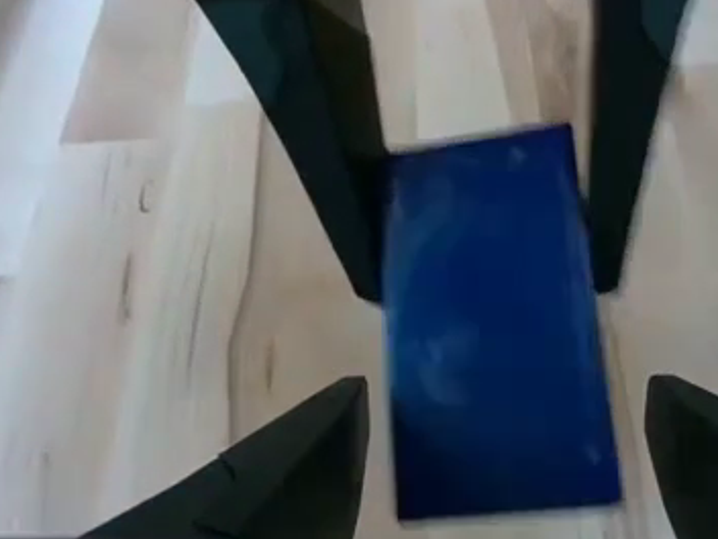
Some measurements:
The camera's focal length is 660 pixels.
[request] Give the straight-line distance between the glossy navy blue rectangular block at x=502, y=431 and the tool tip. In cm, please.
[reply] The glossy navy blue rectangular block at x=502, y=431 is 1.2 cm away.
